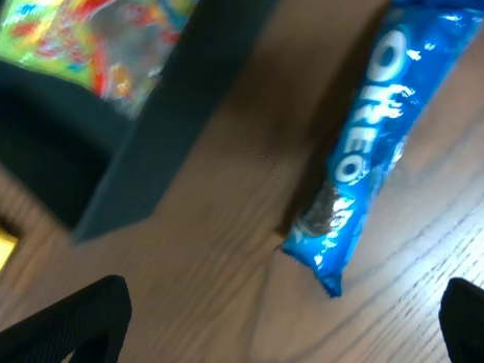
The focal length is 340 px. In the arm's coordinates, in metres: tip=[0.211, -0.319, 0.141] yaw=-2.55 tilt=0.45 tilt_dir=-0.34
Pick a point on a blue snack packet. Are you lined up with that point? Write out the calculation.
Blue snack packet: pixel (433, 20)
Where the gripper would land: (332, 216)
Error right in the picture ≈ 0.049 m
Error up in the picture ≈ 0.104 m
Picture right, in the arm's axes = (cos(yaw), sin(yaw)) = (cos(-2.55), sin(-2.55)) = (-0.830, -0.558)
Picture up, in the arm's axes = (-sin(yaw), cos(yaw)) = (0.558, -0.830)
Move = error right × picture right + error up × picture up = 0.049 × (-0.830, -0.558) + 0.104 × (0.558, -0.830) = (0.017, -0.114) m
Goal = tip + move = (0.211, -0.319) + (0.017, -0.114) = (0.228, -0.433) m
Length of the move = √(0.017² + (-0.114)²) = 0.115 m
Lined up (within 0.02 m)? 0.115 ≥ 0.02, so no
